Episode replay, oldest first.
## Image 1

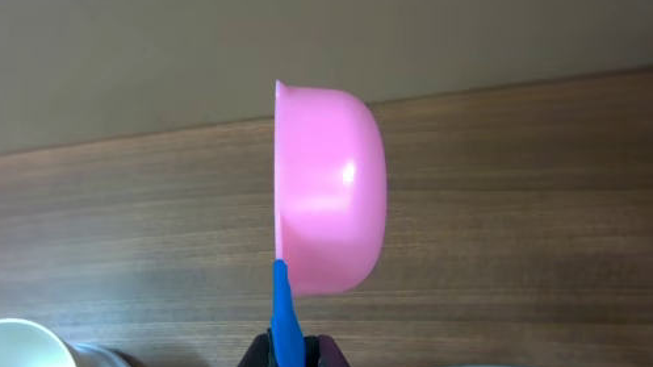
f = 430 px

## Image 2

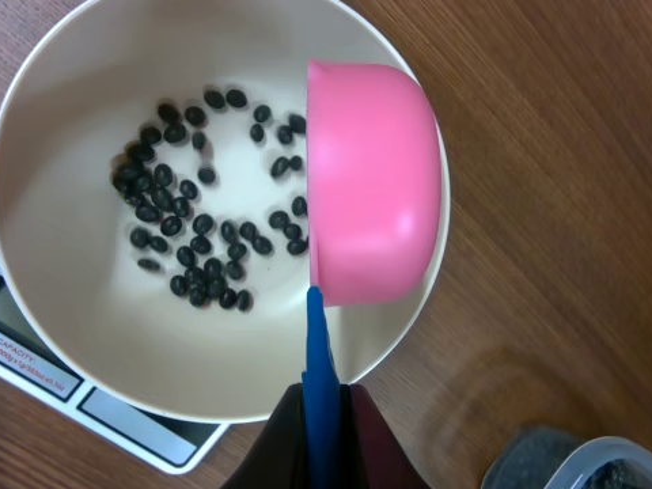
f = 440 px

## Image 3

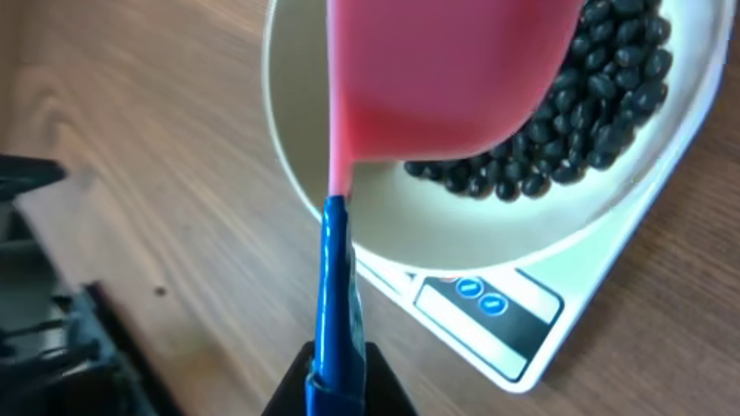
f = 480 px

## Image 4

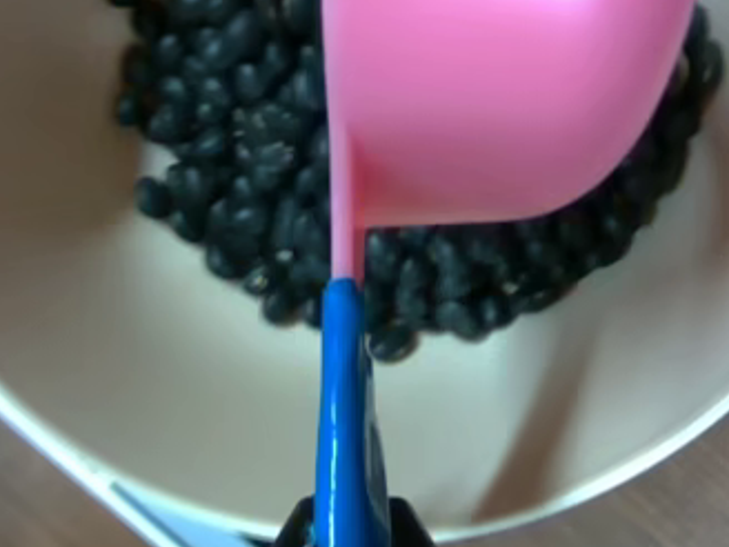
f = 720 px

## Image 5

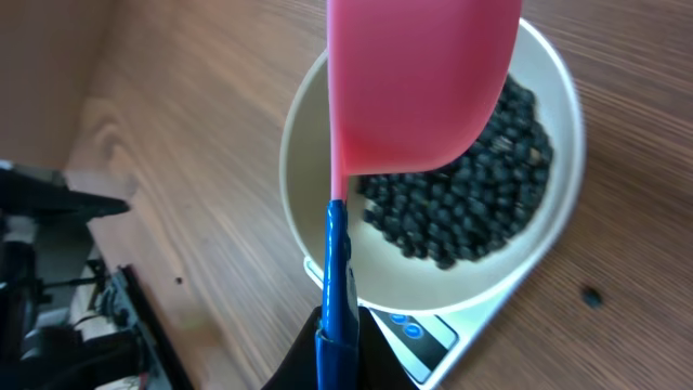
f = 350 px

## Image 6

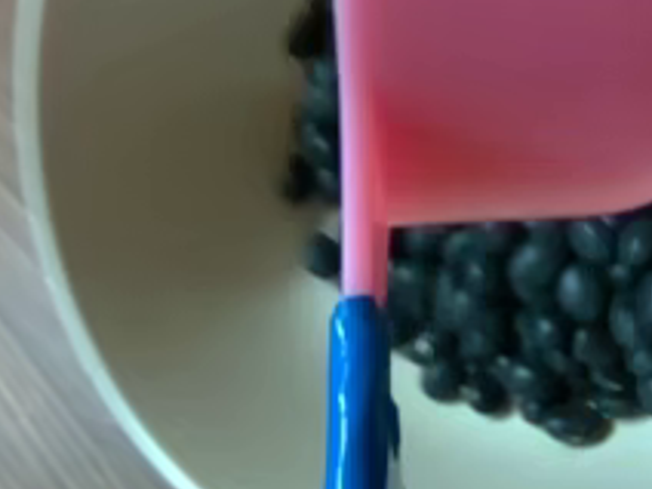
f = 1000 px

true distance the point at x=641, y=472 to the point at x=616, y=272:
3.6 cm
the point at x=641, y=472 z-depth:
17.2 cm
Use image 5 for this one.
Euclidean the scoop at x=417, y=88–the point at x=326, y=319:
5.4 cm
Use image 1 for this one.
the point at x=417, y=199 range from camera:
41.7 cm
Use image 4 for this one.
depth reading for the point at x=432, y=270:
15.5 cm
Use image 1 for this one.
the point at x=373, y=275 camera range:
38.4 cm
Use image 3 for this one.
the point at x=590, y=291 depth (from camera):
21.7 cm
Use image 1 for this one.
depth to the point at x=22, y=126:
49.3 cm
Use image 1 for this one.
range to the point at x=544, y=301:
35.5 cm
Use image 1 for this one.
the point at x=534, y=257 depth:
37.5 cm
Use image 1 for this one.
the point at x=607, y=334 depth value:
33.7 cm
